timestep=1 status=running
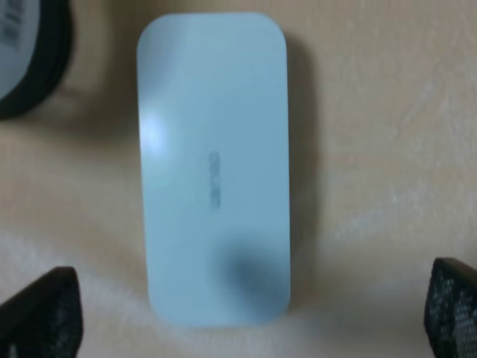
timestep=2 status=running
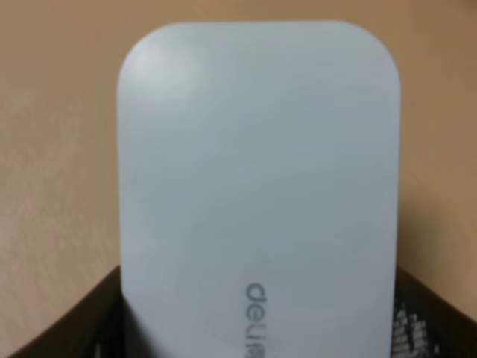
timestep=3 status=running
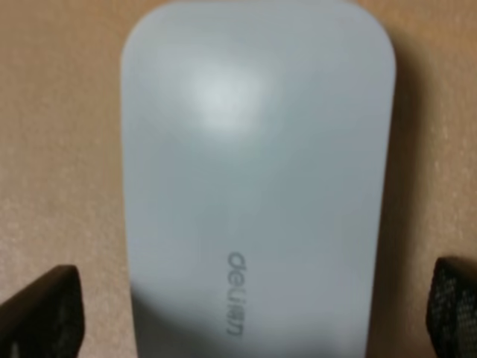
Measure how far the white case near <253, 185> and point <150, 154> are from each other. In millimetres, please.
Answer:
25
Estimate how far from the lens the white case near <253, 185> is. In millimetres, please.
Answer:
98
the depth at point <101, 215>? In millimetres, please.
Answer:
146
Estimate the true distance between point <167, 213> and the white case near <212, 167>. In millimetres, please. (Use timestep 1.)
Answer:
27
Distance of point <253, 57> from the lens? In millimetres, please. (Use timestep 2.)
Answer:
100
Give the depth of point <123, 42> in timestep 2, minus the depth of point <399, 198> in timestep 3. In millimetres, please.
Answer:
120
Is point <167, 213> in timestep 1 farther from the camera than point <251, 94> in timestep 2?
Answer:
Yes
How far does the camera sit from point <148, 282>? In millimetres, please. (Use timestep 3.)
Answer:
112
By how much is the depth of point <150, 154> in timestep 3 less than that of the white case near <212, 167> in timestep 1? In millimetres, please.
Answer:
79
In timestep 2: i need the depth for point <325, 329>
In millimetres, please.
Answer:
107
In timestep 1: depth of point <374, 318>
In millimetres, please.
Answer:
211
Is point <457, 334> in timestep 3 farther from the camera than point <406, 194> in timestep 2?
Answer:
No
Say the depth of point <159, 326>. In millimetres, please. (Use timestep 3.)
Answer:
115
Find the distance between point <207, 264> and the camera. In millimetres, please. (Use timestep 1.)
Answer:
188
